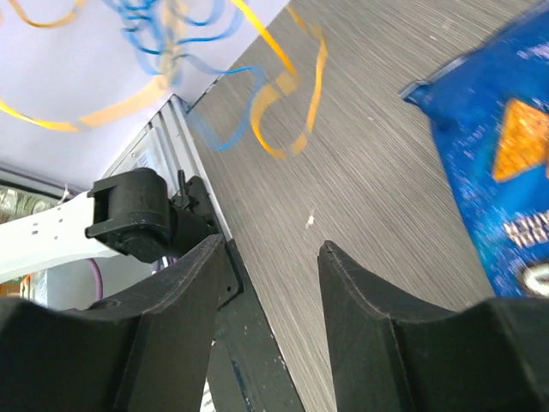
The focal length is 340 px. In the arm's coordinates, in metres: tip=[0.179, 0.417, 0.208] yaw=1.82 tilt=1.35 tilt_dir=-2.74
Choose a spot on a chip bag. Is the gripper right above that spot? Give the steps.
Chip bag: at (485, 102)
Going straight down, the gripper lands at: (397, 300)
Error right in the picture ≈ 0.101 m
Error up in the picture ≈ 0.134 m
Picture right, in the arm's axes = (cos(yaw), sin(yaw)) = (cos(1.82), sin(1.82)) = (-0.247, 0.969)
Picture up, in the arm's axes = (-sin(yaw), cos(yaw)) = (-0.969, -0.247)
Move = error right · picture right + error up · picture up = 0.101 · (-0.247, 0.969) + 0.134 · (-0.969, -0.247) = (-0.155, 0.065) m
New position = tip + move = (0.179, 0.417) + (-0.155, 0.065) = (0.024, 0.482) m
Distance to move = √((-0.155)² + 0.065²) = 0.168 m
Lined up (within 0.02 m)? 0.168 ≥ 0.02, so no
